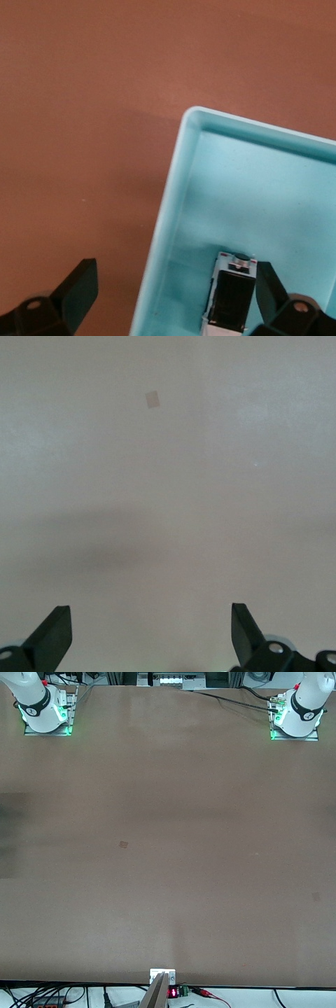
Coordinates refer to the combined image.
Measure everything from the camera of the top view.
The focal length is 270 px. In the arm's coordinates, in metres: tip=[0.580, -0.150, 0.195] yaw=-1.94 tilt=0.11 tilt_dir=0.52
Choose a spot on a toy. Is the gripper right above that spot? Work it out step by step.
Toy: pixel (230, 296)
Where the gripper would land: (200, 207)
Error right in the image ~ 0.037 m
Error up in the image ~ -0.095 m
Image right, in the arm's axes = (cos(yaw), sin(yaw)) = (cos(-1.94), sin(-1.94)) = (-0.361, -0.933)
Image up, in the arm's axes = (-sin(yaw), cos(yaw)) = (0.933, -0.361)
Move = error right * image right + error up * image up = 0.037 * (-0.361, -0.933) + (-0.095) * (0.933, -0.361) = (-0.102, 0.000) m
New position = tip + move = (0.580, -0.150) + (-0.102, 0.000) = (0.478, -0.150) m
Length of the move = sqrt((-0.102)**2 + 0.000**2) = 0.102 m
Lined up (within 0.02 m)? 0.102 >= 0.02, so no
